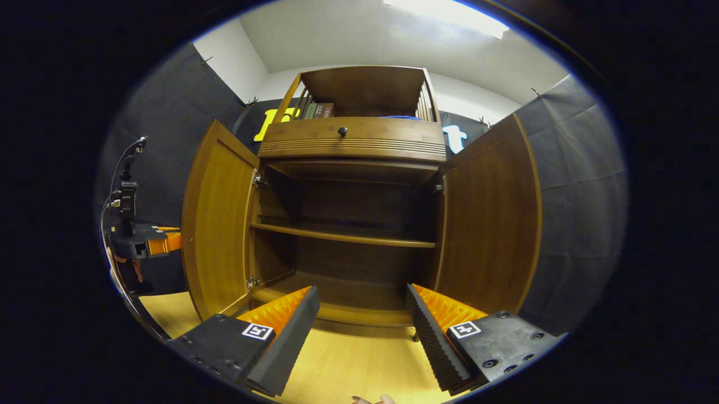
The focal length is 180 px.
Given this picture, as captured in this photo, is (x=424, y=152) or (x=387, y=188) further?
(x=387, y=188)

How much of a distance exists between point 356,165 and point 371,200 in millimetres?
356

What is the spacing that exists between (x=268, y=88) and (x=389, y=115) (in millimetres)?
1255

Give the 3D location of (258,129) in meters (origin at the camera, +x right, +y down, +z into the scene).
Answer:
(-0.670, -0.570, 0.945)

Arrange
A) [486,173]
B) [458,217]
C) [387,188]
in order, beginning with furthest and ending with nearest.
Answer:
[387,188] > [458,217] > [486,173]

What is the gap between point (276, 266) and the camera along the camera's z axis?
64.8 cm

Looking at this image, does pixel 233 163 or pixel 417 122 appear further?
pixel 417 122

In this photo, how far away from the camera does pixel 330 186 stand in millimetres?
857

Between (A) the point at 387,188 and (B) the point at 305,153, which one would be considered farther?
(A) the point at 387,188

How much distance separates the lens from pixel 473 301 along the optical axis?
0.225m

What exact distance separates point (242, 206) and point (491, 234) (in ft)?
1.922

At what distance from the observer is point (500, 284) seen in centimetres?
17.3

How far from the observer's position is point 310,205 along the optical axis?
2.785 ft

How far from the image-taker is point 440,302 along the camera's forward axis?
0.101 m

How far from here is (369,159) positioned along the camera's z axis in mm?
468

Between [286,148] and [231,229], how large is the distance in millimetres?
306

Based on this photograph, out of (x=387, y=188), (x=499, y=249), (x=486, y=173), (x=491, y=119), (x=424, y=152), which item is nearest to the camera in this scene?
(x=499, y=249)

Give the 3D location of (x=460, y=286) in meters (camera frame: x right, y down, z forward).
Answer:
(0.197, 0.179, 0.282)

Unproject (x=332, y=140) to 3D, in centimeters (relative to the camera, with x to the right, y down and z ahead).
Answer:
(-7.8, -21.0, 47.0)

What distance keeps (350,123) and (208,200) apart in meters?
0.447

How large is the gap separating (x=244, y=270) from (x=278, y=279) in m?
0.251

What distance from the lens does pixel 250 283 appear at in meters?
0.467

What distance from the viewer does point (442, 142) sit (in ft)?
1.436
